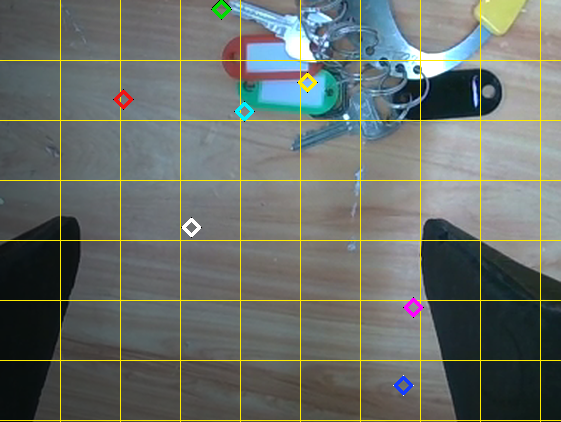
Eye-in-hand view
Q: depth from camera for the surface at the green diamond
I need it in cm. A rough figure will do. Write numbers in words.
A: Twenty-seven centimetres.
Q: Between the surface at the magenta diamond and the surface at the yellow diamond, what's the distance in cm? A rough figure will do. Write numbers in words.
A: Twelve centimetres.
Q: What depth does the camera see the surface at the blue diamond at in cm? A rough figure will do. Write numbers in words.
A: Thirty centimetres.
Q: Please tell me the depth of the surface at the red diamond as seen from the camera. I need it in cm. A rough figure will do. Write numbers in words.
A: Twenty-nine centimetres.
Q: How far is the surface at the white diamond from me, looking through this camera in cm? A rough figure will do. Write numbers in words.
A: Thirty centimetres.
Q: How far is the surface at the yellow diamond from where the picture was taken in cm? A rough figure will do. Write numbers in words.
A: Twenty-seven centimetres.
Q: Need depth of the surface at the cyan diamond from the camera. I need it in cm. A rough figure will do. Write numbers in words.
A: Twenty-eight centimetres.
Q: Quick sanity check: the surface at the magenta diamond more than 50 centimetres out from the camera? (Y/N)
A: N.
